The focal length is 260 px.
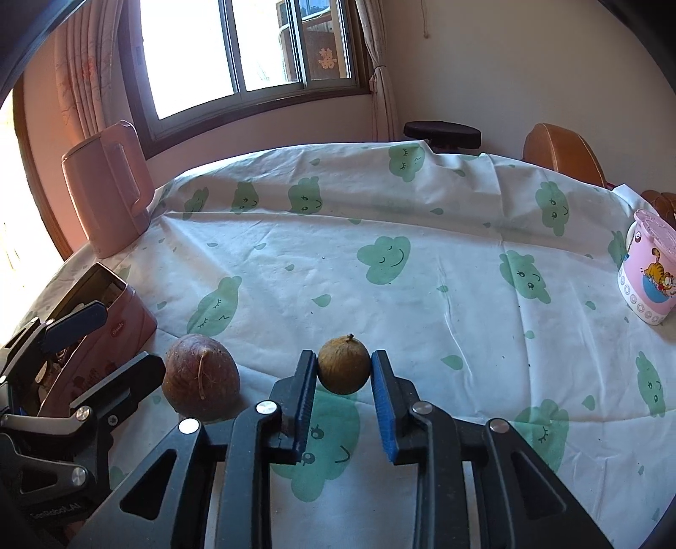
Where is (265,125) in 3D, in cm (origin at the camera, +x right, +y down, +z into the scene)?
(-42.4, -92.9, 119.9)

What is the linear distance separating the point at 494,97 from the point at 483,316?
2309 millimetres

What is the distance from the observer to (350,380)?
11.0 centimetres

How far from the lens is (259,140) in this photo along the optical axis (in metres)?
1.222

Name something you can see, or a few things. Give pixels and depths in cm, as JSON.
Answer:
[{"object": "small round olive-brown fruit", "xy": [343, 364], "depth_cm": 11.0}]

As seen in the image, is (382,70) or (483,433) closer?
(483,433)

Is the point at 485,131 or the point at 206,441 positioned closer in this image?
the point at 206,441

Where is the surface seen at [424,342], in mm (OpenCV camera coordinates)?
(52, 32, 153)

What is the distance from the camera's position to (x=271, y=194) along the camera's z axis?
302 mm

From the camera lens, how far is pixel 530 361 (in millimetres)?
127

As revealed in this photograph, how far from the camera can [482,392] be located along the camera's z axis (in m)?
0.121

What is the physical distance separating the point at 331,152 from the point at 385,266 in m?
0.177

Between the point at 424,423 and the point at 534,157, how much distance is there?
163.2 cm

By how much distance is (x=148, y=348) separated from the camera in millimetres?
173

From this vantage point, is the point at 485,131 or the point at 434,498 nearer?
the point at 434,498

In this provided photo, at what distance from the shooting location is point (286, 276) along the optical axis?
0.698 ft

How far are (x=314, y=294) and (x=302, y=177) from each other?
17.1 centimetres

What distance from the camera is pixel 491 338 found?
14.6 cm
